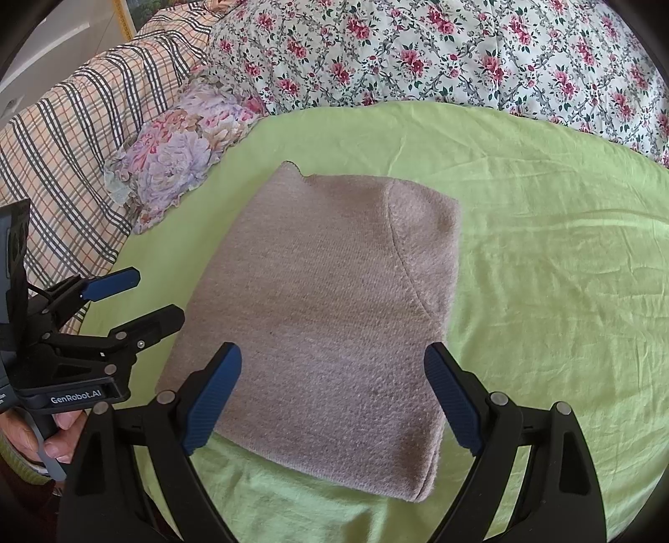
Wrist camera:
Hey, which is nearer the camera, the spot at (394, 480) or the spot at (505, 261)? spot at (394, 480)
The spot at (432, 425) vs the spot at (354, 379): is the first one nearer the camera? yes
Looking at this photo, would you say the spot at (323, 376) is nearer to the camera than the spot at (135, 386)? yes
